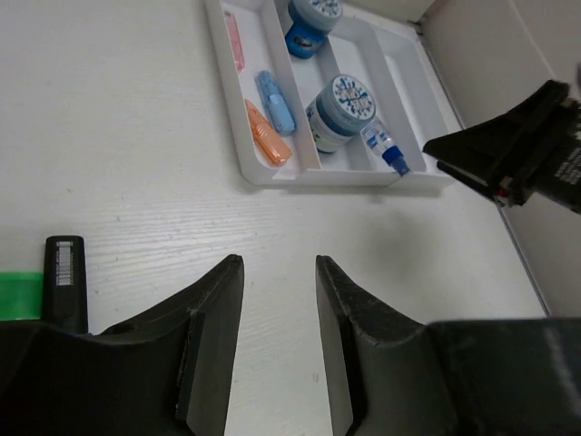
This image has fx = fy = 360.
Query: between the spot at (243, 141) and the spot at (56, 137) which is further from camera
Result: the spot at (243, 141)
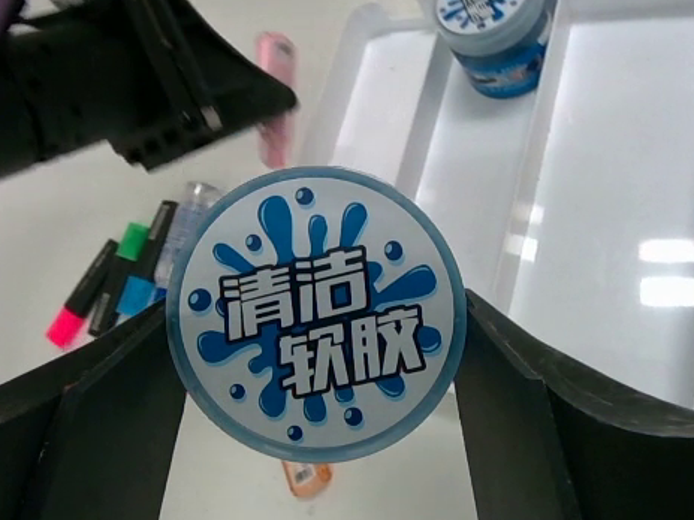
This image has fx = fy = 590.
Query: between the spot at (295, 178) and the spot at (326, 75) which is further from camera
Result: the spot at (326, 75)
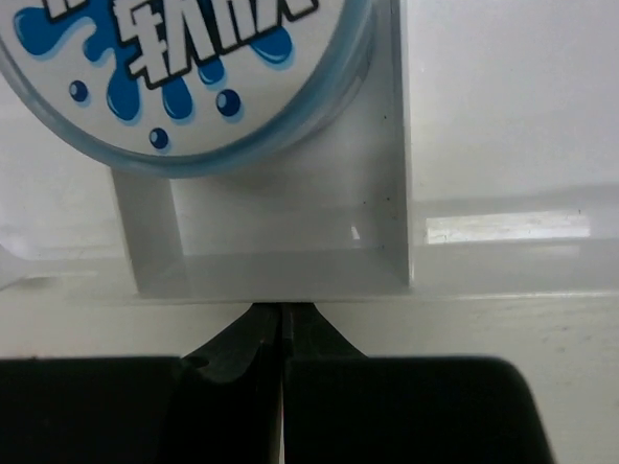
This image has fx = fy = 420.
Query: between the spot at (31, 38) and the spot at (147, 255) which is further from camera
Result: the spot at (147, 255)
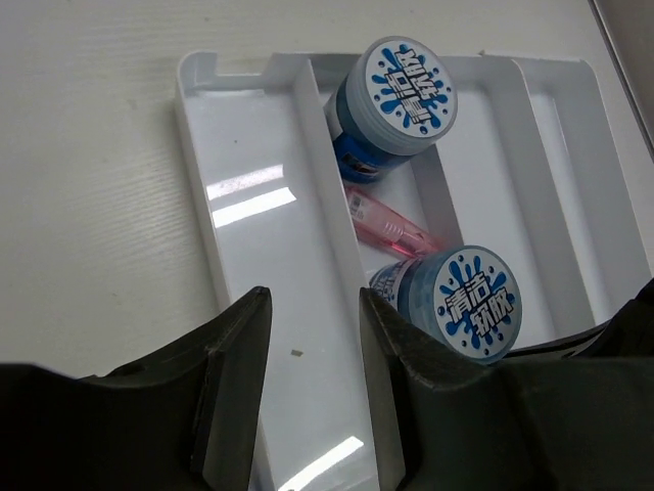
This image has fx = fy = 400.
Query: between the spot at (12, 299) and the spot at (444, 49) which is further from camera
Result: the spot at (444, 49)
